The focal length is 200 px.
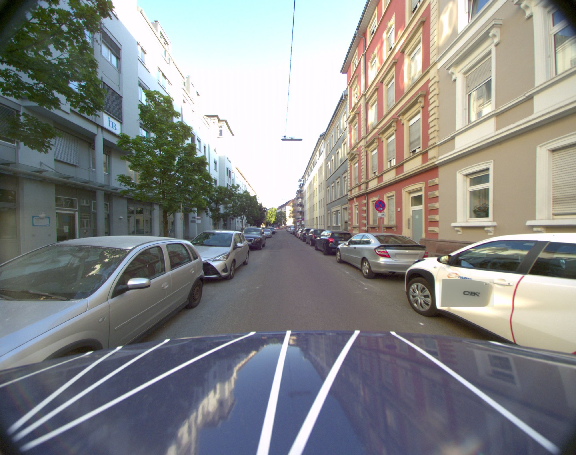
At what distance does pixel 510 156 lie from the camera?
19.6ft

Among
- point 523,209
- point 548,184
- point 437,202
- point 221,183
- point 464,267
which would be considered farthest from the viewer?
point 221,183

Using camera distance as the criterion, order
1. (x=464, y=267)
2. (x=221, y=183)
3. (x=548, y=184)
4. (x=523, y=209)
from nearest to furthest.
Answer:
(x=464, y=267), (x=548, y=184), (x=523, y=209), (x=221, y=183)

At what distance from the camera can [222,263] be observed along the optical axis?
5953 millimetres

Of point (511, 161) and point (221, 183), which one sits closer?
point (511, 161)

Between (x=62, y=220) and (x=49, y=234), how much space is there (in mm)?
934

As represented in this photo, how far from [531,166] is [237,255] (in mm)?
8942

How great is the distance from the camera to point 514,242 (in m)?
5.95

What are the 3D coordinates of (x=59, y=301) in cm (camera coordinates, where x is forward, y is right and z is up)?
(201, -229, -71)

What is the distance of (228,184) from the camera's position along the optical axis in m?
35.2

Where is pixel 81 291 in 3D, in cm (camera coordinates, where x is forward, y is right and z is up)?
(215, -220, -66)

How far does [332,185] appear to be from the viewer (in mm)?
27022

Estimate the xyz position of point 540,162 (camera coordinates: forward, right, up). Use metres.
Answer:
(5.31, 6.60, 1.75)

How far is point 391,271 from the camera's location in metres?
5.40

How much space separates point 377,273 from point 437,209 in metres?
5.47

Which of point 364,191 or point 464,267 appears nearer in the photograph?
point 464,267

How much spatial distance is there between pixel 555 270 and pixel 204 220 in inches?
1179

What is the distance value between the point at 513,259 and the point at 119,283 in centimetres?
456

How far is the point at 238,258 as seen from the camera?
7142mm

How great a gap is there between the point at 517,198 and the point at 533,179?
23.7 inches

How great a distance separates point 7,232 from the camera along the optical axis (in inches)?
295

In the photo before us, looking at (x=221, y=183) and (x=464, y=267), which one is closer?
(x=464, y=267)

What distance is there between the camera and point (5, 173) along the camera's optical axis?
6424 mm
